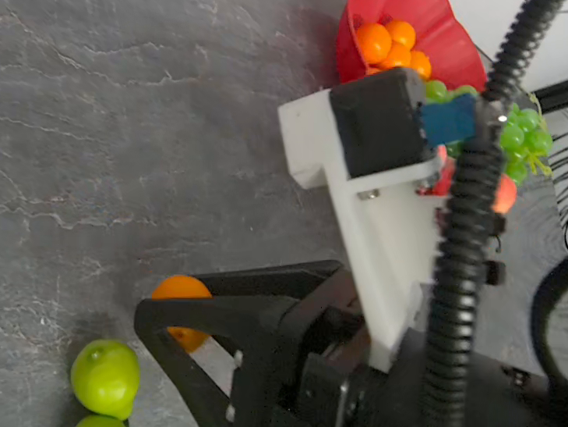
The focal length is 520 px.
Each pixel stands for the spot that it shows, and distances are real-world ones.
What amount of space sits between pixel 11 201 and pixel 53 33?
0.09 metres

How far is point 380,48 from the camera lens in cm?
48.3

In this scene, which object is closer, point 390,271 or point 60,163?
point 390,271

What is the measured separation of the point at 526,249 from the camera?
0.72m

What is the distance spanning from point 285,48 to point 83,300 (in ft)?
0.85

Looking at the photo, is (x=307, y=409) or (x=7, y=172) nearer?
(x=307, y=409)

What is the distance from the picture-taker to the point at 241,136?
0.36 meters

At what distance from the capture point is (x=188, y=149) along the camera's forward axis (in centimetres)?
31.5

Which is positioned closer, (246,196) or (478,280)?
(478,280)

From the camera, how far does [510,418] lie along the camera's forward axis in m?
0.18

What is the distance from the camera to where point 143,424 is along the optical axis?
258 millimetres

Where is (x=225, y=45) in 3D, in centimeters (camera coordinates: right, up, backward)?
(-4.2, 11.1, -36.2)

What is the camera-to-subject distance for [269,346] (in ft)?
0.61

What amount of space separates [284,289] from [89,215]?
101 millimetres

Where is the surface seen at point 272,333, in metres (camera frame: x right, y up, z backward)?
(-0.006, -0.037, -0.186)

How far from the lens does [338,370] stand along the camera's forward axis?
0.17 meters

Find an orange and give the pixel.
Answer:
(181, 289)

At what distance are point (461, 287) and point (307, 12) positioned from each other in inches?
14.38
